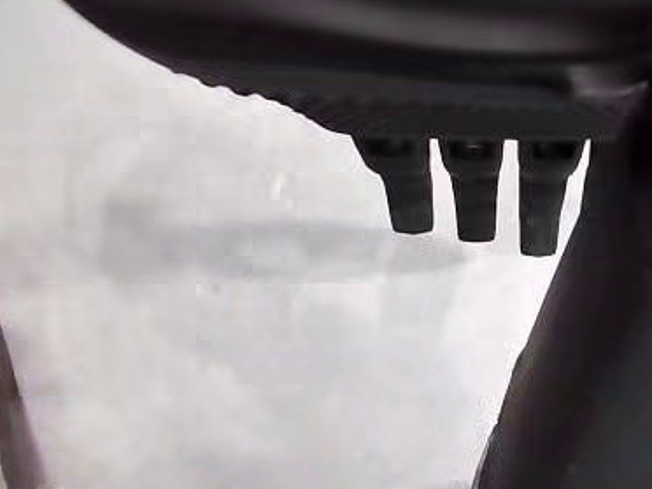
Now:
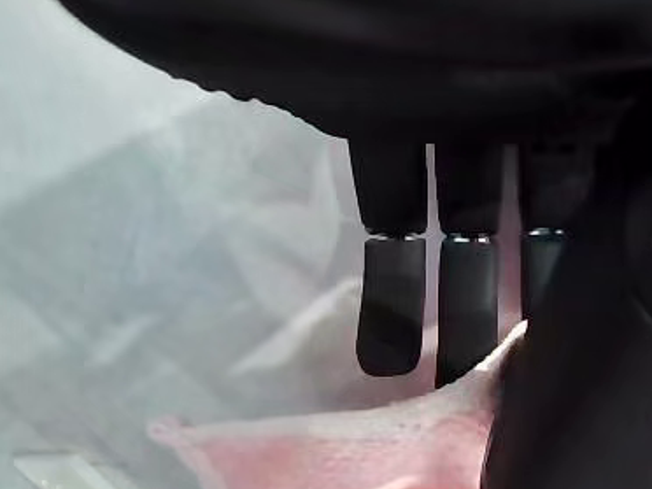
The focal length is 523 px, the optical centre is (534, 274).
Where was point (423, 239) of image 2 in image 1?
moved
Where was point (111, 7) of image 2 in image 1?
on the gripper
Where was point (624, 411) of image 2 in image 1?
moved
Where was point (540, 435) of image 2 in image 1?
on the gripper
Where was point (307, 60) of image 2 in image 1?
on the gripper
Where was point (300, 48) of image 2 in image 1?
on the gripper
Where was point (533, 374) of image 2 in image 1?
on the gripper
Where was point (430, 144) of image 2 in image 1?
on the gripper
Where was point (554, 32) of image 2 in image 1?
on the gripper
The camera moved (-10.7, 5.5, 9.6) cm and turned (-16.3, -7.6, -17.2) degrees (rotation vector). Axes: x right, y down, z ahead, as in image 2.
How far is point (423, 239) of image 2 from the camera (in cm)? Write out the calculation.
In image 1: it moved, so can't triangulate
Depth by eye ≈ 5.6 cm
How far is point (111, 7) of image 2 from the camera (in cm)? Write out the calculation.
In image 1: it moves with the camera, so can't triangulate
Depth by eye ≈ 5.2 cm
